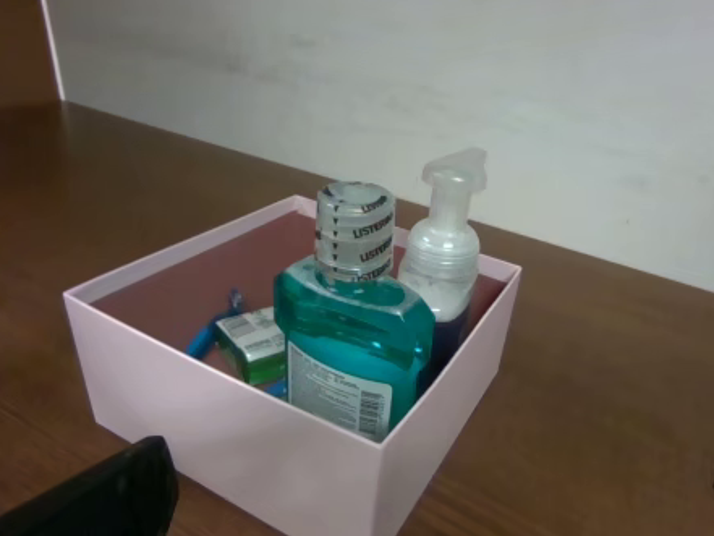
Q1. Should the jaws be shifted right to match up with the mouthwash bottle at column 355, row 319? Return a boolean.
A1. False

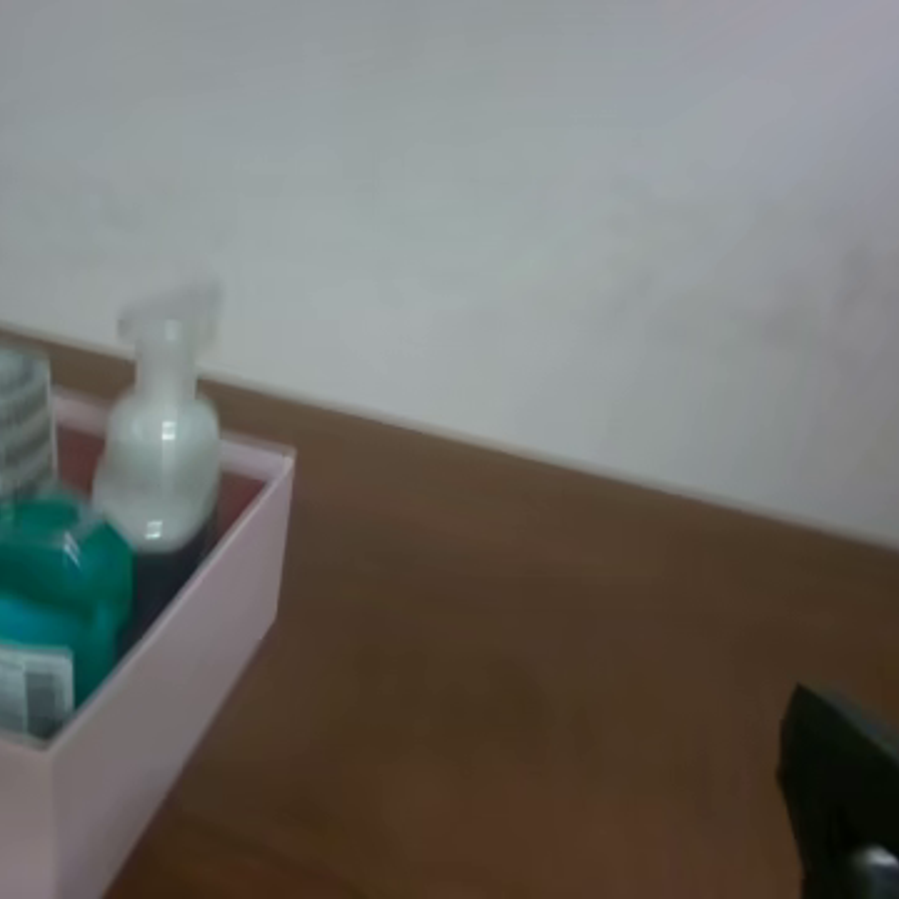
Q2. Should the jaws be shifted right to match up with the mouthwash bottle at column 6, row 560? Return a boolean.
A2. False

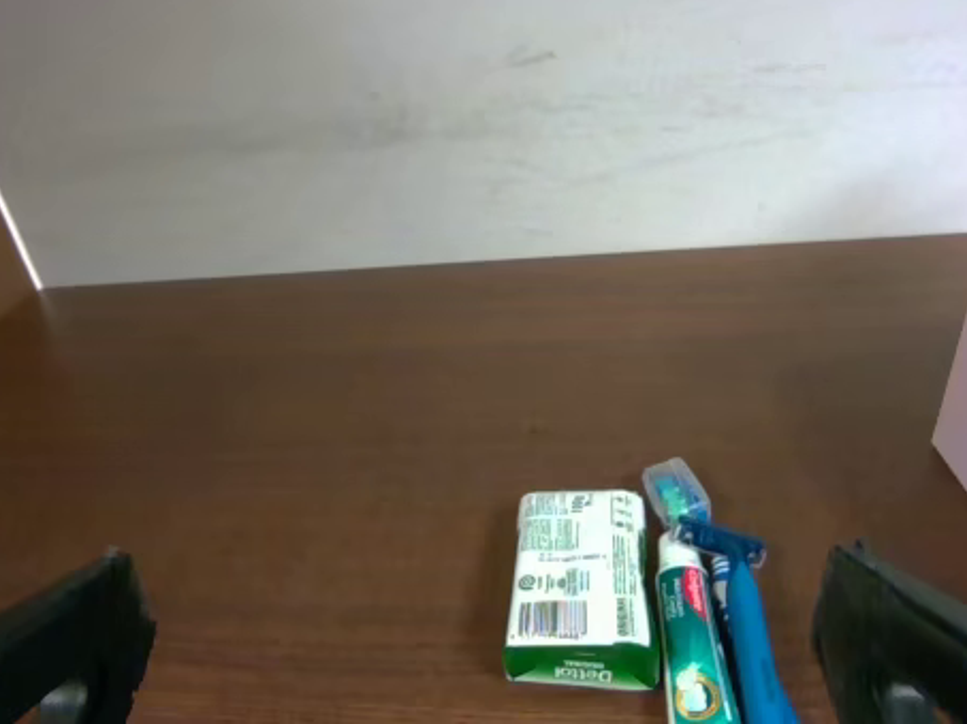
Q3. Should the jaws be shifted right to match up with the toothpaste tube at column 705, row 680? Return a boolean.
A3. True

